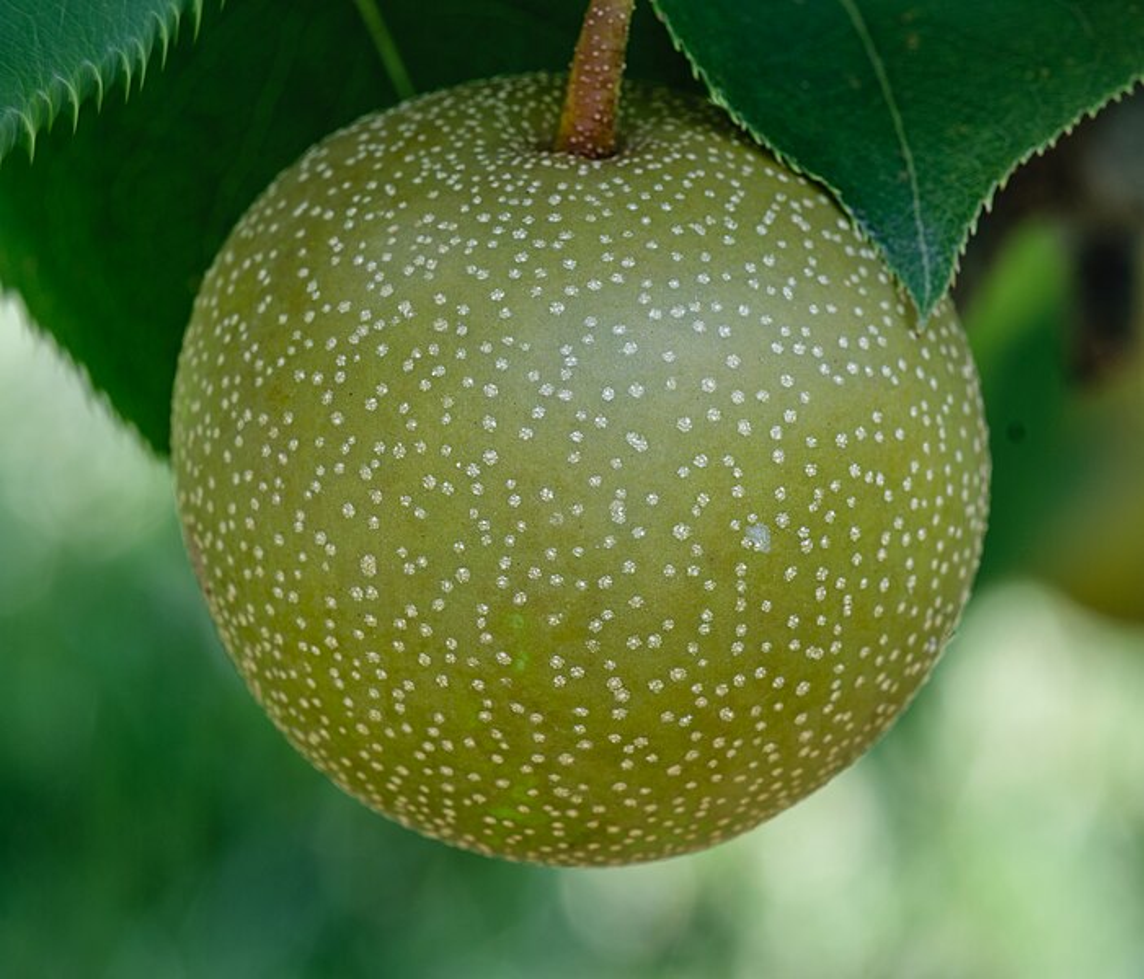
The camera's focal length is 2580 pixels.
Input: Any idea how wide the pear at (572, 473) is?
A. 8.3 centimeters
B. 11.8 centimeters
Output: A.
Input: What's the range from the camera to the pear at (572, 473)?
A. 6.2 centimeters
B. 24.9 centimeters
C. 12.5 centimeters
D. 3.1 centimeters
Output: B.
